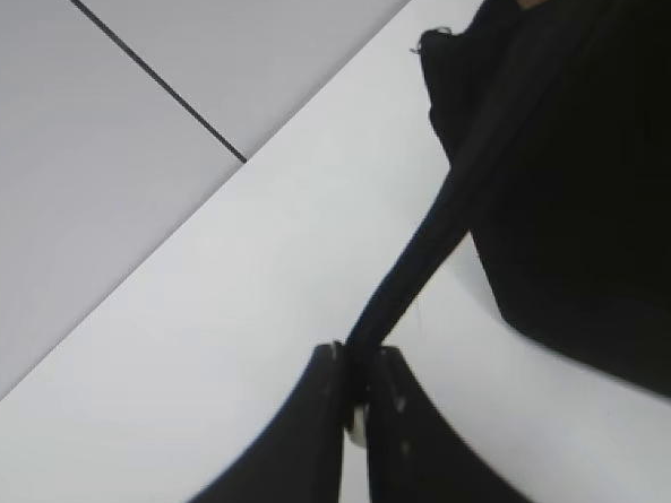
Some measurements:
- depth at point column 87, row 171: 449 mm
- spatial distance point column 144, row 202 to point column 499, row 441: 351 mm
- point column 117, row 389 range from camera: 452 mm
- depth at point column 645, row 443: 249 mm
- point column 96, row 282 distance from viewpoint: 507 mm
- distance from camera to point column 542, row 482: 264 mm
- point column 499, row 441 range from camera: 283 mm
